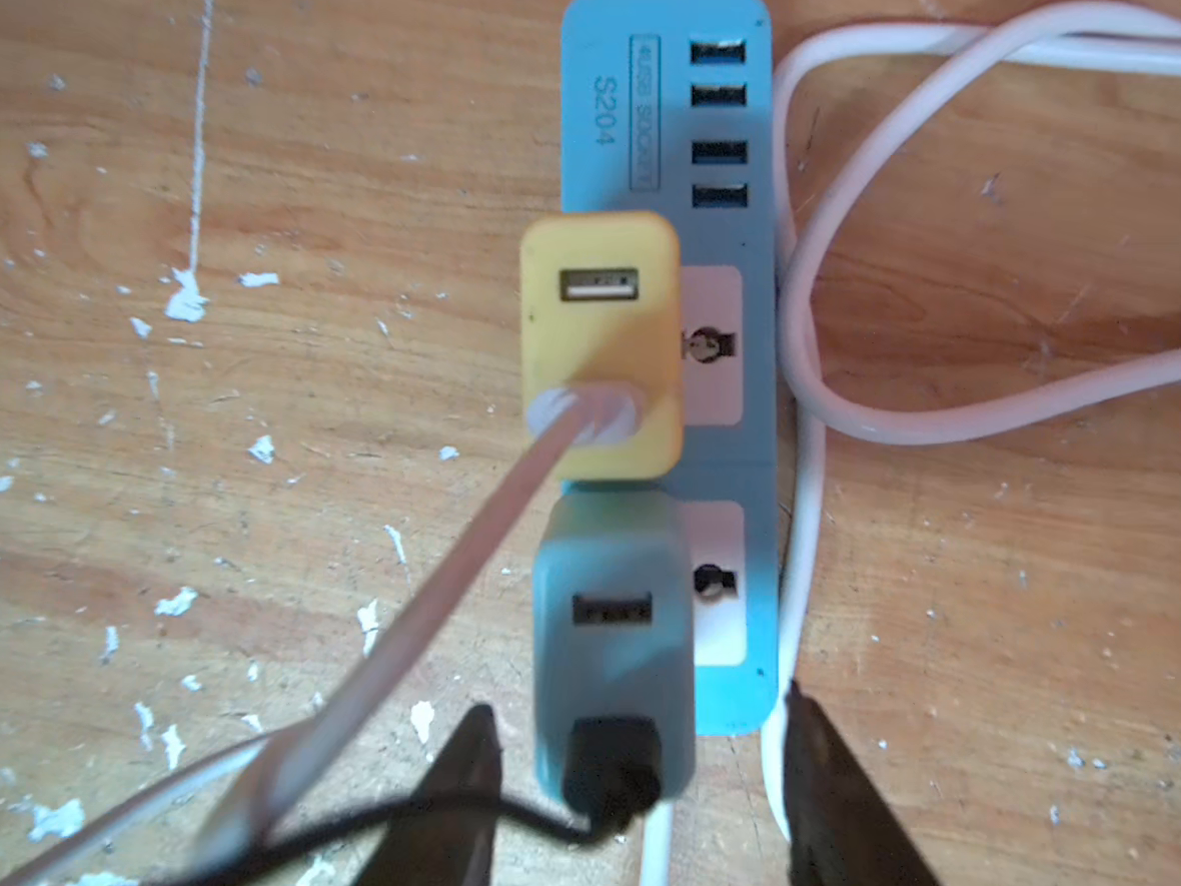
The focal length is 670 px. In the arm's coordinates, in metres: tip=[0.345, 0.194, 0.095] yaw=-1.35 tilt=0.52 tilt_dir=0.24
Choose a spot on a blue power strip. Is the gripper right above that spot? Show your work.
Blue power strip: at (663, 48)
Spot straight below the gripper: (650, 739)
Gap right in the picture ≈ 0.002 m
Gap up in the picture ≈ 0.120 m
Picture right, in the arm's axes = (cos(yaw), sin(yaw)) = (cos(-1.35), sin(-1.35)) = (0.219, -0.976)
Picture up, in the arm's axes = (-sin(yaw), cos(yaw)) = (0.976, 0.219)
Move = gap right × picture right + gap up × picture up = 0.002 × (0.219, -0.976) + 0.120 × (0.976, 0.219) = (0.118, 0.024) m
Target = tip + move = (0.345, 0.194) + (0.118, 0.024) = (0.463, 0.218) m
Length of the move = √(0.118² + 0.024²) = 0.120 m
Lined up (within 0.02 m)? 0.120 ≥ 0.02, so no
